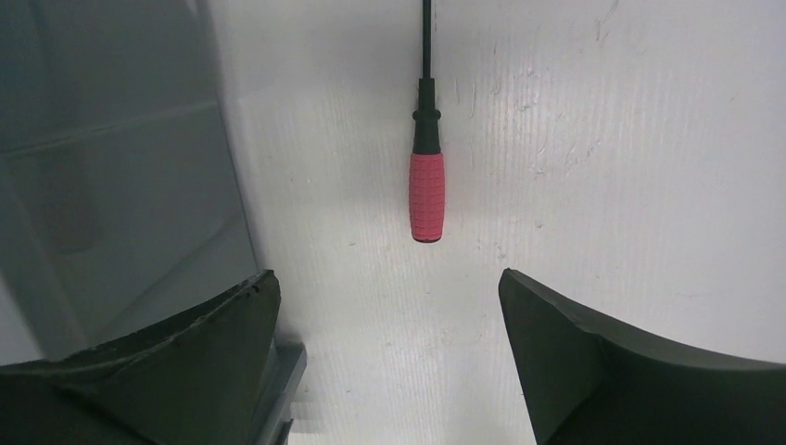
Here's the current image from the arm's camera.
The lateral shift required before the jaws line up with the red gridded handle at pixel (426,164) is 2.0 centimetres to the right.
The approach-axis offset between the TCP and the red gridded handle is 9.3 centimetres.
